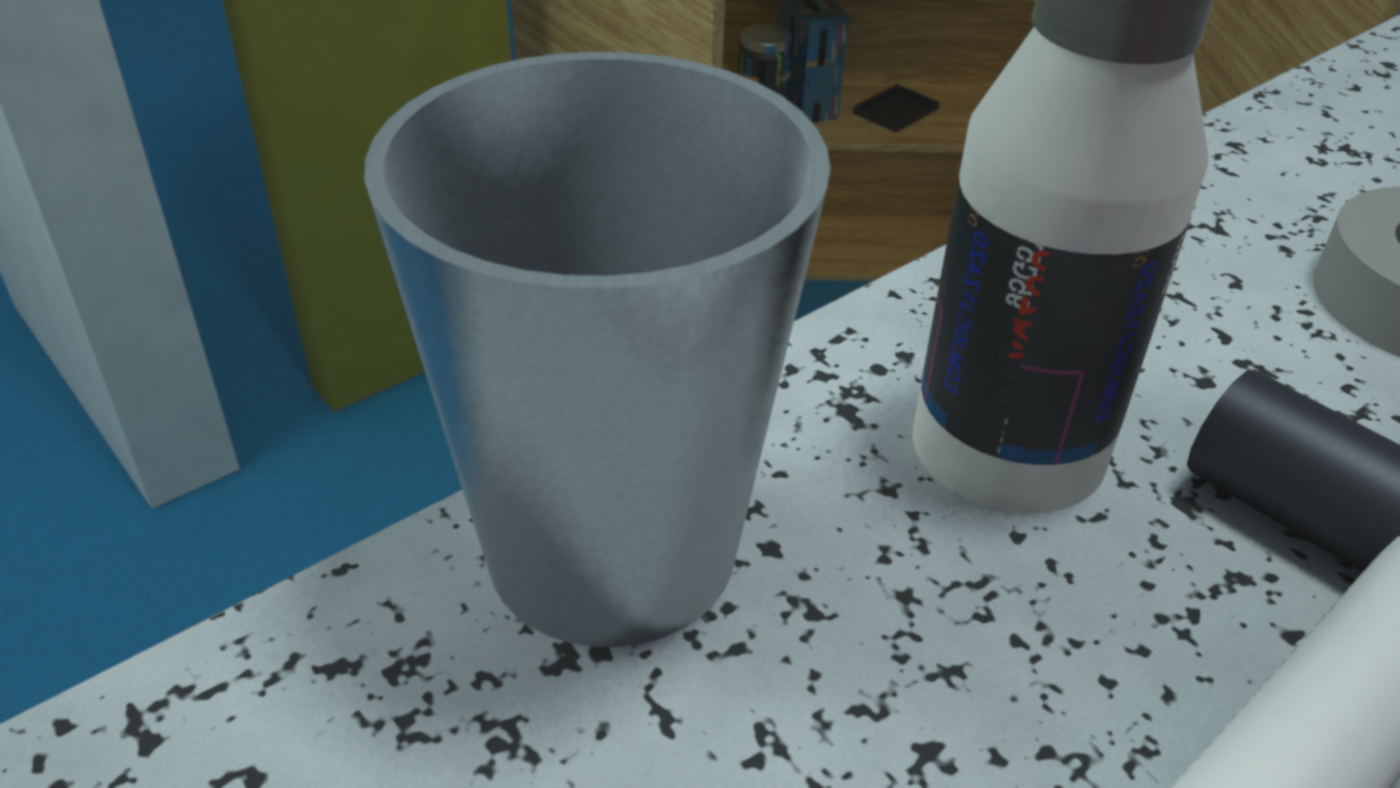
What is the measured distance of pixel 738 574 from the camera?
0.261 metres

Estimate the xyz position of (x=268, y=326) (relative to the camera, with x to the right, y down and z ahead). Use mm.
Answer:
(-612, -96, 1761)

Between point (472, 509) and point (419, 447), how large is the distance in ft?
4.531

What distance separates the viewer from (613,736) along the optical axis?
230mm

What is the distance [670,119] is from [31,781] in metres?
0.166

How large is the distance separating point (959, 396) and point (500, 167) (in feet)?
0.353

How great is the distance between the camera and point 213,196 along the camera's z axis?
6.618 ft

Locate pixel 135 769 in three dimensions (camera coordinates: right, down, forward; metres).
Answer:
(-0.101, 0.067, 0.222)

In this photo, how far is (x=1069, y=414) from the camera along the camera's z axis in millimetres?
257

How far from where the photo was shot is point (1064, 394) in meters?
0.254

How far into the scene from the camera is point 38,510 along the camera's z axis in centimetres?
148.0

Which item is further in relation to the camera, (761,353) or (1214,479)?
(1214,479)

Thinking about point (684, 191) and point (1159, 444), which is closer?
point (684, 191)

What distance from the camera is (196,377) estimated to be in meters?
1.426

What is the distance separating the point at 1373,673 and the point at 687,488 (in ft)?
0.402

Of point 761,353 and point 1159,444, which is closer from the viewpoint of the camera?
point 761,353

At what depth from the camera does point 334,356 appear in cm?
157.3
